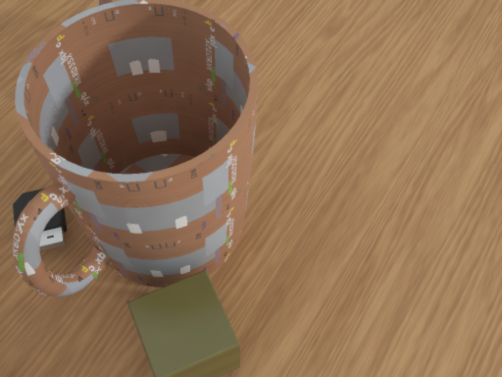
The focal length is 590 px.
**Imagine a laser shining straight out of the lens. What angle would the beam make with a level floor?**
Approximately 58 deg

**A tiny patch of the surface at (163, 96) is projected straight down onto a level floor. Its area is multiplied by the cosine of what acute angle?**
Approximately 87 deg

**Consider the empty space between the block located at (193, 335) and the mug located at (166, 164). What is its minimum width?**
Approximately 1.0 cm

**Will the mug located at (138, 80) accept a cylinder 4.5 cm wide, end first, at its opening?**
Yes

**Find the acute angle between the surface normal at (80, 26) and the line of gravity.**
Approximately 88 deg

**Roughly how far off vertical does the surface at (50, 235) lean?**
Approximately 89 deg

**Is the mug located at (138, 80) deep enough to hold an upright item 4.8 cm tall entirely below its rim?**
Yes

